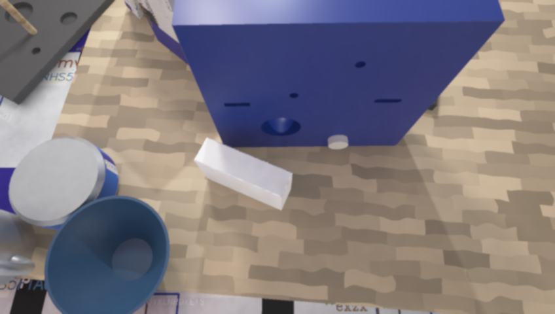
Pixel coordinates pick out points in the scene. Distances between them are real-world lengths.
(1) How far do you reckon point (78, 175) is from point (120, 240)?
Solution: approximately 7 cm
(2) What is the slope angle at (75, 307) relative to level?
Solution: approximately 63°
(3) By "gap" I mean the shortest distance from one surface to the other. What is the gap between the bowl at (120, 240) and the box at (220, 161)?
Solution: approximately 5 cm
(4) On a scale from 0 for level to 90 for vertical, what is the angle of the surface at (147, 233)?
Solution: approximately 54°
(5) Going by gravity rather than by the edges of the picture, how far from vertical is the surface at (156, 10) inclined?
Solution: approximately 0°
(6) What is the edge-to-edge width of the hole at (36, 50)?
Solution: approximately 1 cm
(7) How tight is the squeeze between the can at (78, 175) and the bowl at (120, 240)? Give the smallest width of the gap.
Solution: approximately 1 cm
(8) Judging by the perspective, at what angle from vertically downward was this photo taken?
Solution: approximately 21°
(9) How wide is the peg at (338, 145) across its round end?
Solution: approximately 2 cm
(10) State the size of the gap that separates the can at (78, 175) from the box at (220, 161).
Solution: approximately 9 cm
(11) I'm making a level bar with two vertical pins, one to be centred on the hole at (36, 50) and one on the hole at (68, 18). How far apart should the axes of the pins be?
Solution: approximately 5 cm
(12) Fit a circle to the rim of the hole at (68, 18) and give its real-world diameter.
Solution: approximately 2 cm
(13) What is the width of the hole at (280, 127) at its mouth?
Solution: approximately 4 cm
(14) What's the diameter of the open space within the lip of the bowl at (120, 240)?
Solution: approximately 9 cm
